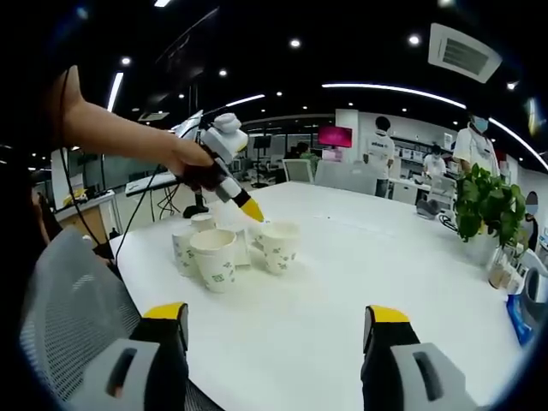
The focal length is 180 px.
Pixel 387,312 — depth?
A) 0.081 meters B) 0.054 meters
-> A) 0.081 meters
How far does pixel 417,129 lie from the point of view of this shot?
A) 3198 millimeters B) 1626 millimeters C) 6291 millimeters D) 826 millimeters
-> A) 3198 millimeters
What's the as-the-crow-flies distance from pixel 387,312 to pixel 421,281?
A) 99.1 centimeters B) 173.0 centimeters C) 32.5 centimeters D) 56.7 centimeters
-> C) 32.5 centimeters
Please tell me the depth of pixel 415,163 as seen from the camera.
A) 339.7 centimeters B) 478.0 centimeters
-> A) 339.7 centimeters
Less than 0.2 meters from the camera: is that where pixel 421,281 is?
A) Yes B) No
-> B) No
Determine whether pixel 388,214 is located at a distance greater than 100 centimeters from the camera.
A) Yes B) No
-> B) No
